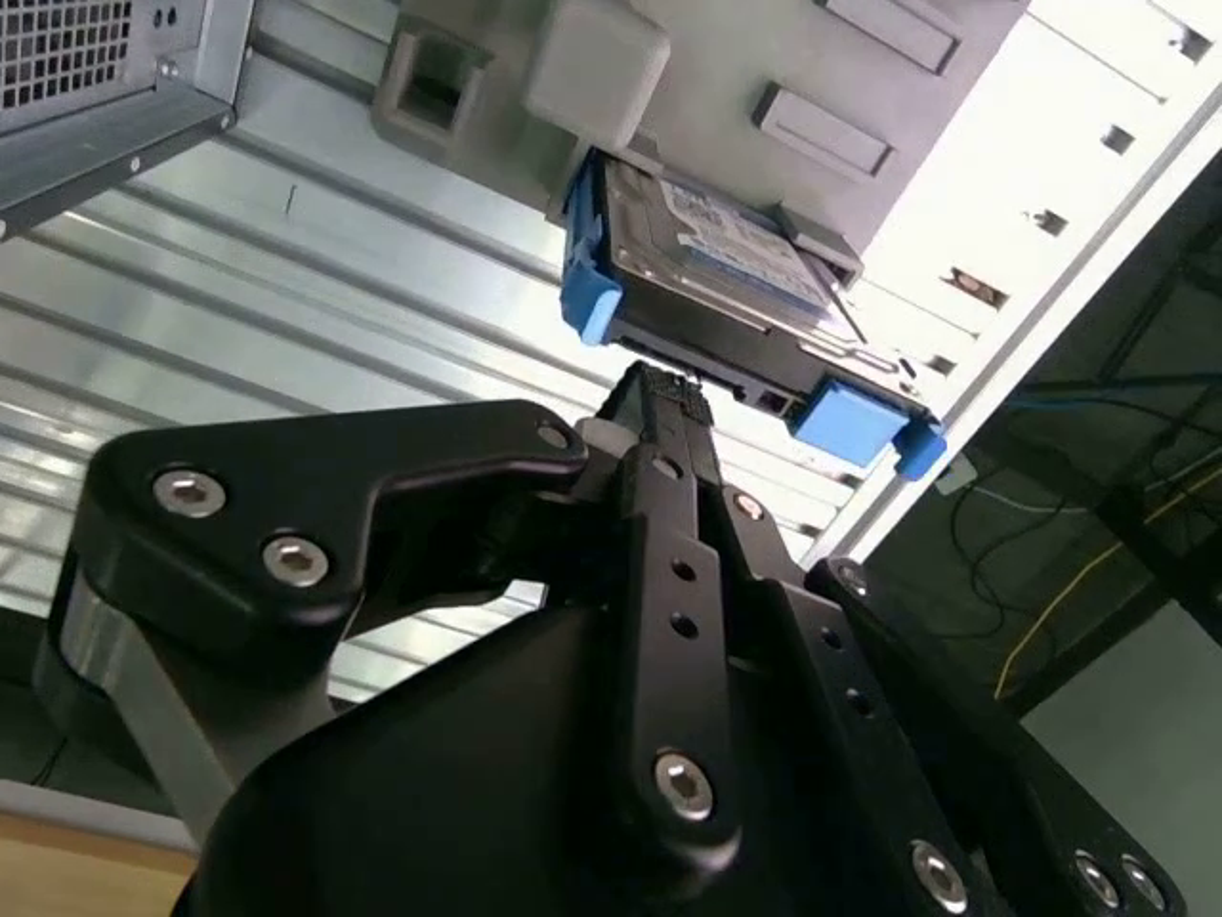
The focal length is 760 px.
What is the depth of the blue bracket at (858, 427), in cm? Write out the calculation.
Real span: about 3.9 cm
Opposite edges: (810, 407), (935, 461)
Apparent span = sqrt((935 - 810)^2 + (461 - 407)^2) = 136 px
Depth = focal length * real span / apparent span = 760 * 3.9 / 136 = 21.8 cm
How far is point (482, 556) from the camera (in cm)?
10.5
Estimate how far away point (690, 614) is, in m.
0.09
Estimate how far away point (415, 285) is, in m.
0.36
